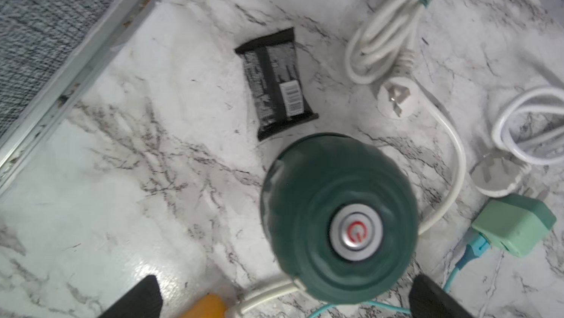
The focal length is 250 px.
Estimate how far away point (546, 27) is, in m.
0.249
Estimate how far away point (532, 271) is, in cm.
25.8
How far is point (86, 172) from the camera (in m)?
0.208
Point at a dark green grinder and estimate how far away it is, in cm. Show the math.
Location: (339, 219)
Edge pixels: (272, 247), (410, 186)
Size in the image = sqrt((410 - 272)**2 + (247 - 186)**2) = 151 px
Physical size ~ 7.4 cm
Distance = focal length * physical size / size in the image = 250 * 7.4 / 151 = 12.3 cm
